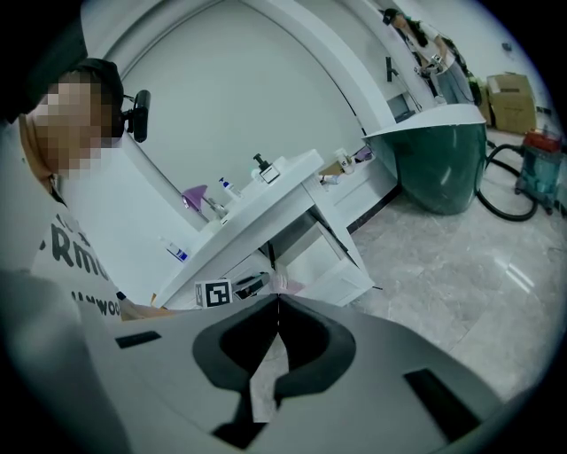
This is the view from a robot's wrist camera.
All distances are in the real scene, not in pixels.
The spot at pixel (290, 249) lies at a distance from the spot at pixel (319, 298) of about 0.253 m.
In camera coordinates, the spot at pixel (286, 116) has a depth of 0.791 m.
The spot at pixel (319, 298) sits 0.303 m from the camera.
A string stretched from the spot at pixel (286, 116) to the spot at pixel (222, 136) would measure 0.474 m.
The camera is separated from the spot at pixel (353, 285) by 0.307 m.
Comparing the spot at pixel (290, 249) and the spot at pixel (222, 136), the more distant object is the spot at pixel (222, 136).
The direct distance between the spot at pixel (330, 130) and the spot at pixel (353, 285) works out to 1.092 m.
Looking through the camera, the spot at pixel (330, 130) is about 0.871 m away.
